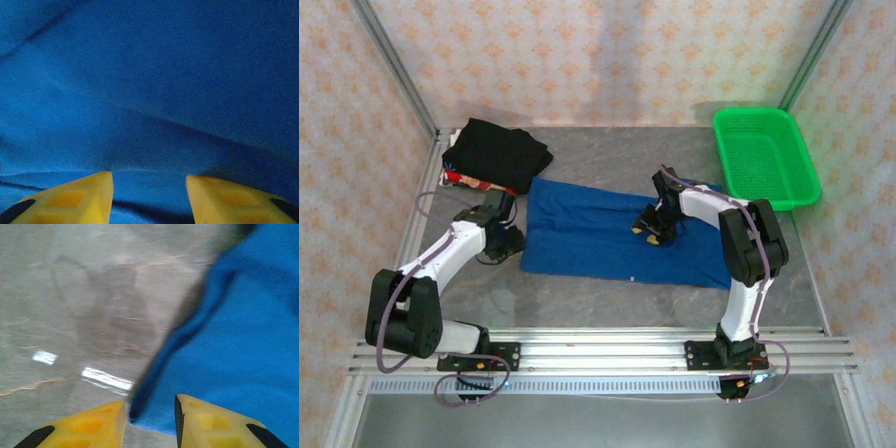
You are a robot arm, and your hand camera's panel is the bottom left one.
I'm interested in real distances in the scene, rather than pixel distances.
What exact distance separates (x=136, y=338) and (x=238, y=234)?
103mm

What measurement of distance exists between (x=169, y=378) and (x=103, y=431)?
90mm

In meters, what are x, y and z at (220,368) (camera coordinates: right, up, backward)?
(0.060, -0.027, -0.150)

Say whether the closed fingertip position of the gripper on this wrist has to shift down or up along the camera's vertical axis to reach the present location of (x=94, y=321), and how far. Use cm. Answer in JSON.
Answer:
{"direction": "up", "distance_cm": 4.5}

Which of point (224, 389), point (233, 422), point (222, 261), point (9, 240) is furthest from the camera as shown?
point (224, 389)

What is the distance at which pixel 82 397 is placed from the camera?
14.0 centimetres

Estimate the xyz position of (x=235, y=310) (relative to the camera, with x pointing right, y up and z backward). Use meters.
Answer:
(0.067, 0.020, -0.138)

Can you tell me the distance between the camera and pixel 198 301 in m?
0.14

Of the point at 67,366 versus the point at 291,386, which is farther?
the point at 291,386

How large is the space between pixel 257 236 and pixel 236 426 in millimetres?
129

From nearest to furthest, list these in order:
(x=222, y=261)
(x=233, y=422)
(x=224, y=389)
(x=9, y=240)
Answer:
(x=233, y=422), (x=9, y=240), (x=222, y=261), (x=224, y=389)

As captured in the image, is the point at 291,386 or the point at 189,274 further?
the point at 291,386

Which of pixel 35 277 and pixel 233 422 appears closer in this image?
pixel 233 422

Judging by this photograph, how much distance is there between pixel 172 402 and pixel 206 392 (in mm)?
30

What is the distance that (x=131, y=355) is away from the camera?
0.14m

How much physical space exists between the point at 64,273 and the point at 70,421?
0.291 ft

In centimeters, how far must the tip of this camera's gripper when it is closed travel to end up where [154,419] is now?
6.5

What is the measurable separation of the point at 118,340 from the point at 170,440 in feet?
0.35

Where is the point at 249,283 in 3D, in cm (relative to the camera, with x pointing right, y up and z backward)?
(7.7, 4.0, -13.6)

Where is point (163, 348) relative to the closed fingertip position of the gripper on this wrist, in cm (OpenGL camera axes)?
(1.1, 2.5, -4.7)

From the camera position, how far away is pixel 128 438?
0.16 m

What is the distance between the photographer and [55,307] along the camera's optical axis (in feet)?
0.39

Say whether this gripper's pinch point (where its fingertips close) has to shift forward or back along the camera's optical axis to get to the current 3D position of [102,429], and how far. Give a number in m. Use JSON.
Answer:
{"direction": "back", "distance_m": 0.031}

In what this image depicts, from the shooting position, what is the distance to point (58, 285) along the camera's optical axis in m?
0.12

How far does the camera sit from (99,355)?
0.13 metres

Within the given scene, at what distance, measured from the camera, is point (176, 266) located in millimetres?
126

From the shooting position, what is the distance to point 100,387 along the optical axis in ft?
0.46
